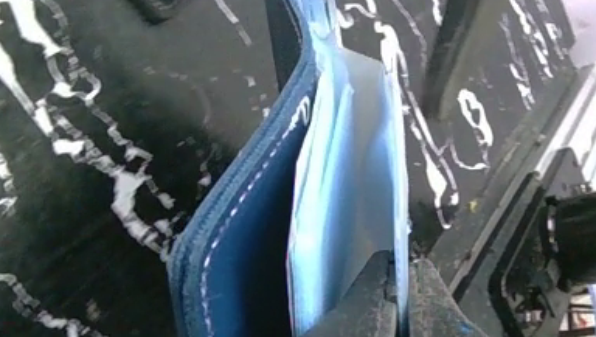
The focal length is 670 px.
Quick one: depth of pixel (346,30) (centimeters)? The camera is 32.3cm from pixel (346,30).
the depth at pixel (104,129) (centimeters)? 21.3cm from the camera.
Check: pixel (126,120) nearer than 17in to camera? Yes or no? yes
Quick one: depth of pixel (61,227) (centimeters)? Its depth is about 19.5cm.
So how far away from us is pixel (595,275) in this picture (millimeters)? It's 412mm away.
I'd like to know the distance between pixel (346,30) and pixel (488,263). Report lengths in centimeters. Around 15.7cm, point to point.
